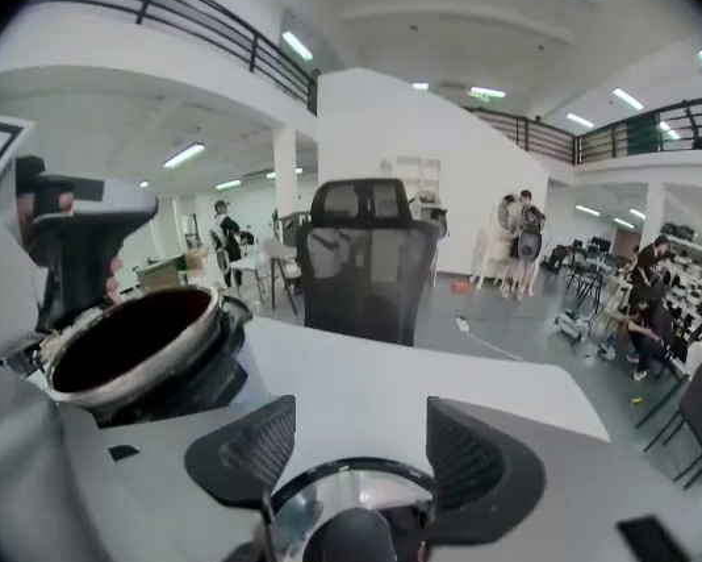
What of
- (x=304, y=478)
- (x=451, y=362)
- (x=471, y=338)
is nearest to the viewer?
(x=304, y=478)

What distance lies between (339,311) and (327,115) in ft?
12.68

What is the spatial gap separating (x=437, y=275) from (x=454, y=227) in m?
0.88

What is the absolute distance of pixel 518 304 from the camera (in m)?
2.27

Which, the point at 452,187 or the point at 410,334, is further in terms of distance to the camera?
the point at 452,187

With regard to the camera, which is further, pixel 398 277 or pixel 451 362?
pixel 398 277

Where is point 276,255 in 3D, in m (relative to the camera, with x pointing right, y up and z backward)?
(-0.805, 0.278, -2.101)

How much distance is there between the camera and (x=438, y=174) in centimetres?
273.7

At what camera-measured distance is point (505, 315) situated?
2041 millimetres

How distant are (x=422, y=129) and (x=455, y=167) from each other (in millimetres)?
788

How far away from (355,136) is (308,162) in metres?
2.82

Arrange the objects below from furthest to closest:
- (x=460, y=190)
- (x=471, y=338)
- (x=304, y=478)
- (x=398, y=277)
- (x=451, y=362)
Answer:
(x=460, y=190) → (x=471, y=338) → (x=398, y=277) → (x=451, y=362) → (x=304, y=478)

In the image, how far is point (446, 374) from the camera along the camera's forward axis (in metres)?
0.32

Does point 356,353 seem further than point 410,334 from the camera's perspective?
No

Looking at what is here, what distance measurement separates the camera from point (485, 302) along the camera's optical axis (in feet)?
7.80

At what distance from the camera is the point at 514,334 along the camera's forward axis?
166.5 centimetres

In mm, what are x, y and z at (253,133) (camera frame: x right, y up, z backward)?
(-1805, 2733, -3069)

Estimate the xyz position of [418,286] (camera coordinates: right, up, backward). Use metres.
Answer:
(0.234, -0.016, -0.665)

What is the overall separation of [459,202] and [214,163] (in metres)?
5.40

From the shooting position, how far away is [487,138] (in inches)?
93.17

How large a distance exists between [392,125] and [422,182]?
3.490 ft

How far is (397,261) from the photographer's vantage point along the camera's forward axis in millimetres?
676

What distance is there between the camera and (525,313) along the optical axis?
2.03 m
